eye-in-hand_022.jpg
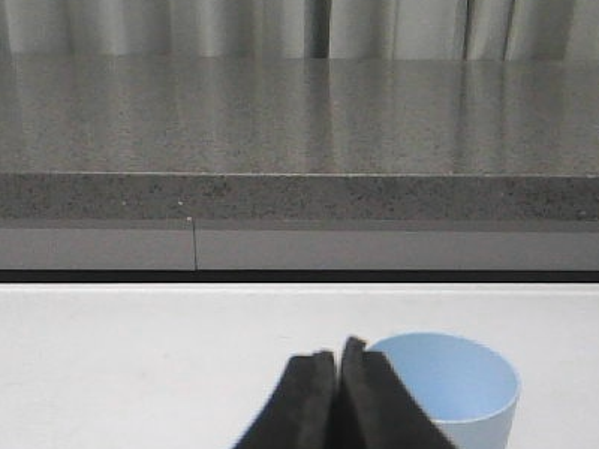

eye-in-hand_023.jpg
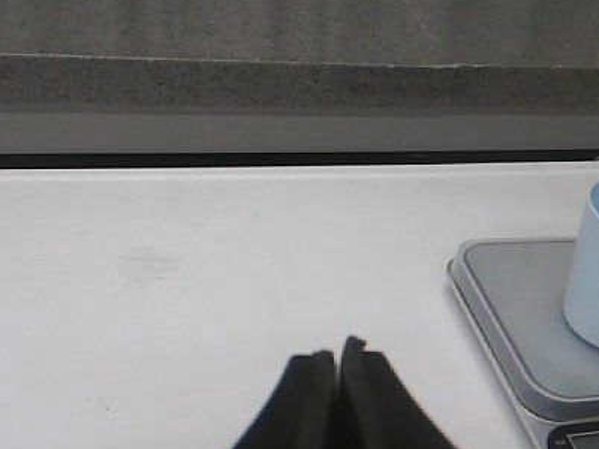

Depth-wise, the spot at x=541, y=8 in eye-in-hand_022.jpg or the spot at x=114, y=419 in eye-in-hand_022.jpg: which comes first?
the spot at x=114, y=419 in eye-in-hand_022.jpg
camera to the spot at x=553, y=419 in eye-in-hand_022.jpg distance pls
0.438m
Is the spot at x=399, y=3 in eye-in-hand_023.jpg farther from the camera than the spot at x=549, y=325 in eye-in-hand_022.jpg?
yep
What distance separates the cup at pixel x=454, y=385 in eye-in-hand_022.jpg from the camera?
0.377m
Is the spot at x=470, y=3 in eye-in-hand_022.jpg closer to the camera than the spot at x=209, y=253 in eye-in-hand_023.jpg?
nope
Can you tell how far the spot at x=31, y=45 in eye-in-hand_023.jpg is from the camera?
0.560m
